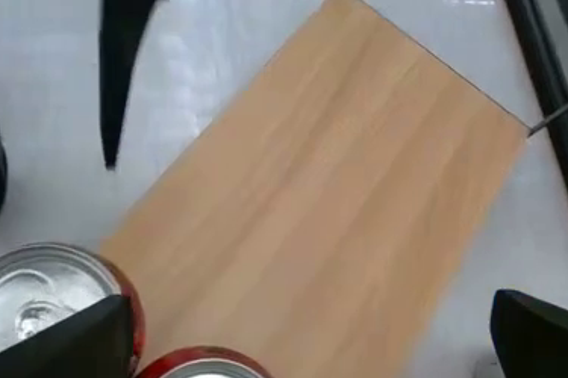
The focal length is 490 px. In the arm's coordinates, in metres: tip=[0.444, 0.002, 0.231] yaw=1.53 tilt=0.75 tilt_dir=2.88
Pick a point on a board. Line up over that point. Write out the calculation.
Board: pixel (350, 210)
Where the gripper would land: (257, 365)
Gap right in the image ≈ 0.084 m
Gap up in the image ≈ 0.121 m
Image right, in the arm's axes = (cos(yaw), sin(yaw)) = (cos(1.53), sin(1.53)) = (0.041, 0.999)
Image up, in the arm's axes = (-sin(yaw), cos(yaw)) = (-0.999, 0.041)
Move = gap right × image right + gap up × image up = 0.084 × (0.041, 0.999) + 0.121 × (-0.999, 0.041) = (-0.117, 0.089) m
New position = tip + move = (0.444, 0.002) + (-0.117, 0.089) = (0.327, 0.091) m
Length of the move = √((-0.117)² + 0.089²) = 0.147 m
Already lined up (within 0.02 m)? 0.147 ≥ 0.02, so no
